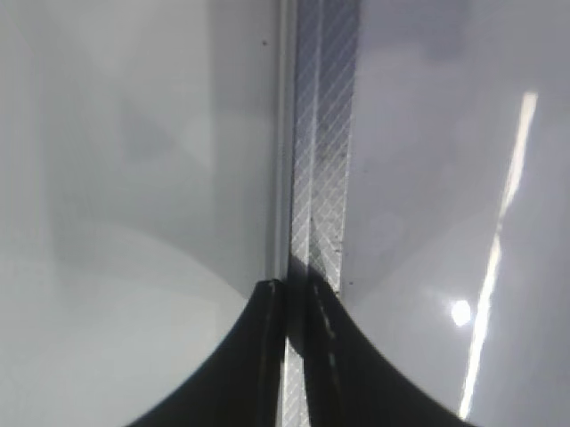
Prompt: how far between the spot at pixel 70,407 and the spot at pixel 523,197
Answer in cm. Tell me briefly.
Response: Somewhere around 15.1 centimeters.

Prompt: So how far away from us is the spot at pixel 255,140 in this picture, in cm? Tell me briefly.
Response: 11.5 centimeters or so.

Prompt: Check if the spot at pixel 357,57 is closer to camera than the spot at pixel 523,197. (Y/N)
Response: Y

